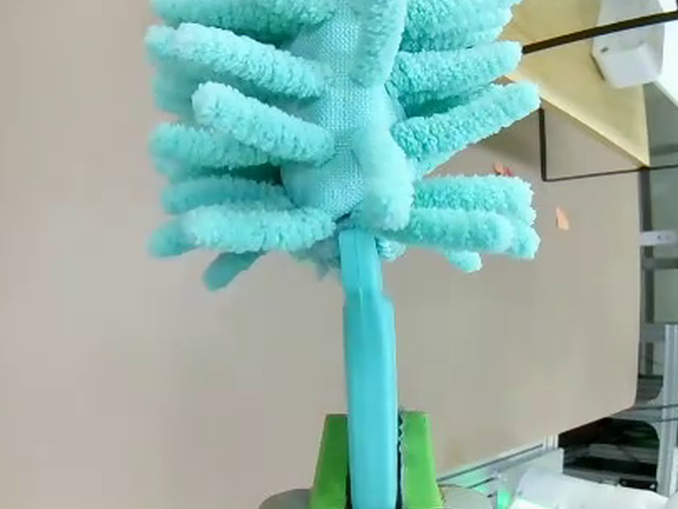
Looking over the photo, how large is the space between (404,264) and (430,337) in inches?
3.47

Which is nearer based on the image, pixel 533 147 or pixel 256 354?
pixel 256 354

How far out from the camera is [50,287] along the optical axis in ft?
1.25

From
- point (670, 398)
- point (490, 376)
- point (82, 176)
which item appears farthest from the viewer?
point (670, 398)

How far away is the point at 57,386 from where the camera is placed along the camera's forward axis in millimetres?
380

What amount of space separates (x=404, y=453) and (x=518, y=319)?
0.69 metres

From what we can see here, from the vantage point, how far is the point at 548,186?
0.84 m

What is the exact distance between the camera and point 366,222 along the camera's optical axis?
0.10 metres

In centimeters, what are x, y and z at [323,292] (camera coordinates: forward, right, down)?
(54.7, -1.4, 3.5)

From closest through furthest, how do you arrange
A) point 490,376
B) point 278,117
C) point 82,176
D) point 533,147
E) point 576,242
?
point 278,117, point 82,176, point 490,376, point 533,147, point 576,242

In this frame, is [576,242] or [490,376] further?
[576,242]

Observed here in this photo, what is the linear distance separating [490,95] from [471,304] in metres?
0.61

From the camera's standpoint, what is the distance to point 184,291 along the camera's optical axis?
0.45 m

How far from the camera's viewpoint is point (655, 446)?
2.21 m

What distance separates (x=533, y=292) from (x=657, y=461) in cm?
187.0

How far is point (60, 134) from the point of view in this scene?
1.284ft

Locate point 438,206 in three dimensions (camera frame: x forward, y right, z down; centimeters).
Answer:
(11.0, 1.8, -0.9)

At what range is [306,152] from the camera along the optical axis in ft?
0.32

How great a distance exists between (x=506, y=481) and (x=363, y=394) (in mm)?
1008

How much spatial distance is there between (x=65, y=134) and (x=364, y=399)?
1.196 feet

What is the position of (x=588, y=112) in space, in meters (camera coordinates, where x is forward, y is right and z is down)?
(0.589, 0.261, -0.151)

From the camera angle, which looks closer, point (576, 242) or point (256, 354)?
point (256, 354)

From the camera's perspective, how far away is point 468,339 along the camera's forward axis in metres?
0.69
